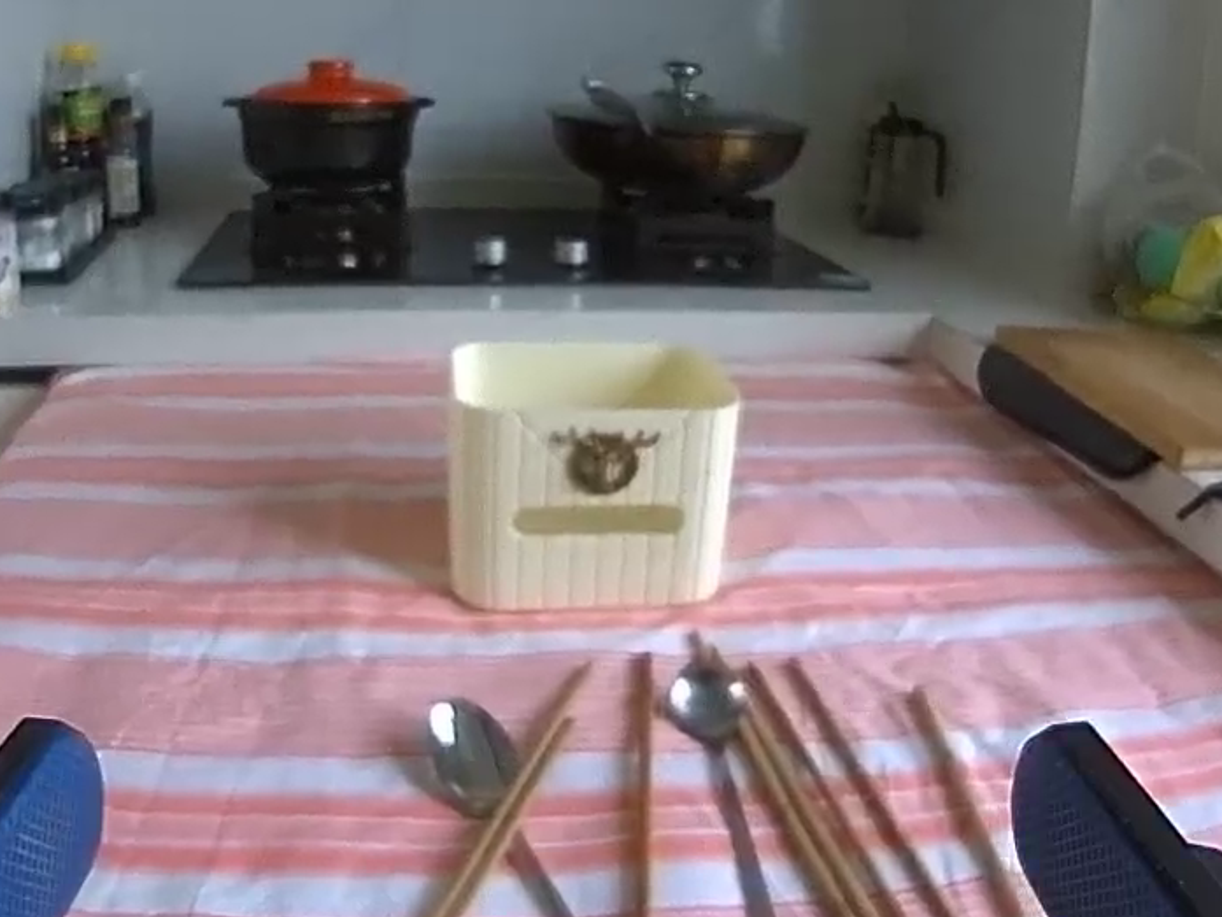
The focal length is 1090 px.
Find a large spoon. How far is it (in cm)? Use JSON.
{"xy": [470, 751], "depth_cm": 47.2}
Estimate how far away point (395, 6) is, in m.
1.45
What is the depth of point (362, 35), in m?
1.46
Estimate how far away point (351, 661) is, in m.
0.56
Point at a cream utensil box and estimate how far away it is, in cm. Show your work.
Position in the image: (586, 458)
Edge pixels: (449, 476), (730, 476)
Apparent span = 730 - 449 = 281 px
Actual span ≈ 15.8 cm
Depth = focal length × actual span / apparent span = 1090 × 15.8 / 281 = 61.3 cm
